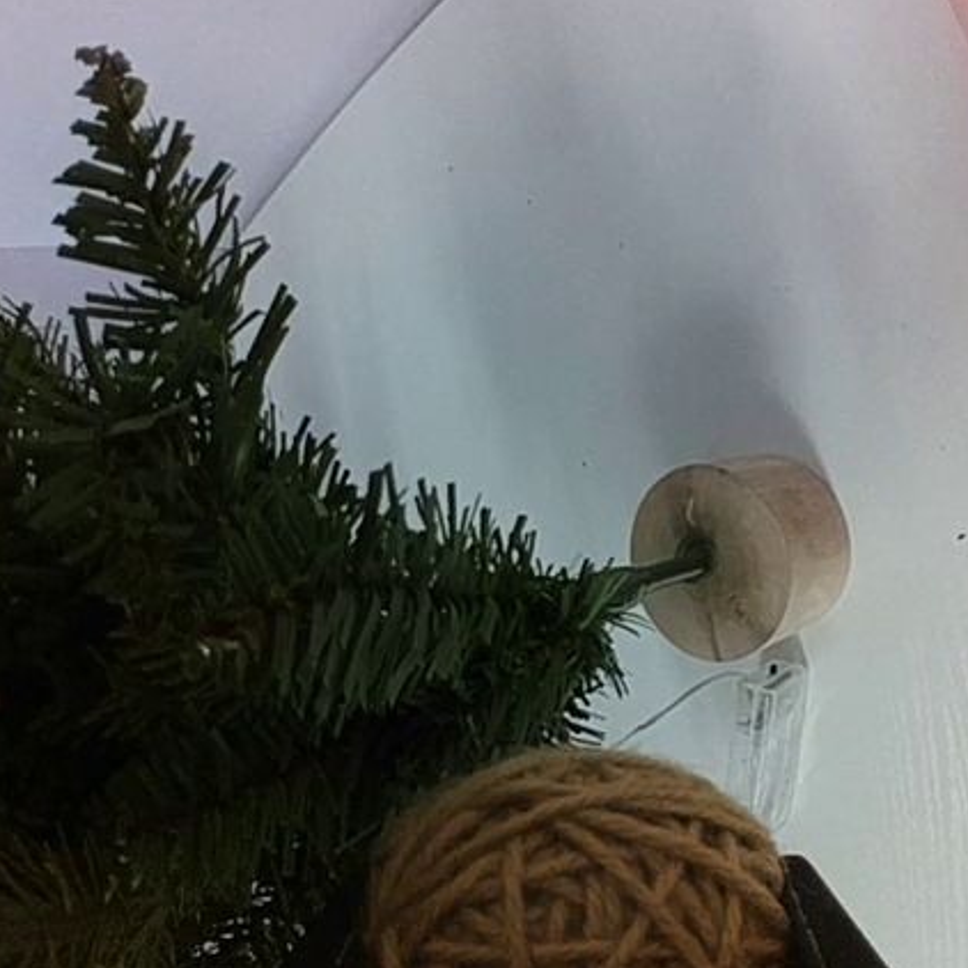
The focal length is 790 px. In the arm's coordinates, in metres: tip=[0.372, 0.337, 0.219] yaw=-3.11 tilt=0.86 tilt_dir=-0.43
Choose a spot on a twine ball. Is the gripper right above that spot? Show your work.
Twine ball: at (581, 881)
Going straight down, the gripper lands at: (579, 905)
Gap right in the picture ≈ 0.015 m
Gap up in the picture ≈ 0.018 m
Picture right, in the arm's axes = (cos(yaw), sin(yaw)) = (cos(-3.11), sin(-3.11)) = (-1.000, -0.032)
Picture up, in the arm's axes = (-sin(yaw), cos(yaw)) = (0.032, -1.000)
Move = gap right × picture right + gap up × picture up = 0.015 × (-1.000, -0.032) + 0.018 × (0.032, -1.000) = (-0.014, -0.018) m
New position = tip + move = (0.372, 0.337) + (-0.014, -0.018) = (0.358, 0.319) m
Distance to move = √((-0.014)² + (-0.018)²) = 0.023 m
Lined up (within 0.02 m)? 0.023 ≥ 0.02, so no
